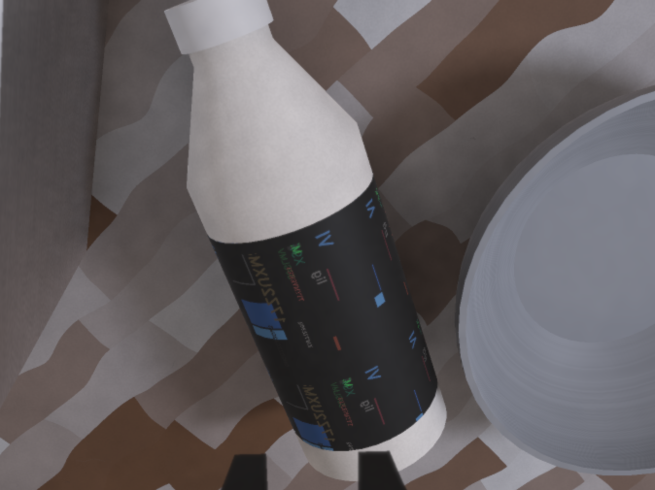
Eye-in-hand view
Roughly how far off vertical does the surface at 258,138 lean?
63 deg
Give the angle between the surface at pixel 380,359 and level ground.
24 deg
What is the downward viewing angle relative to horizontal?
66 deg
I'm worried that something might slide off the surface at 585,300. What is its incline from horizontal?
0 deg
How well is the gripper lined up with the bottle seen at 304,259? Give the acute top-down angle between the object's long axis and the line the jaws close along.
72 deg
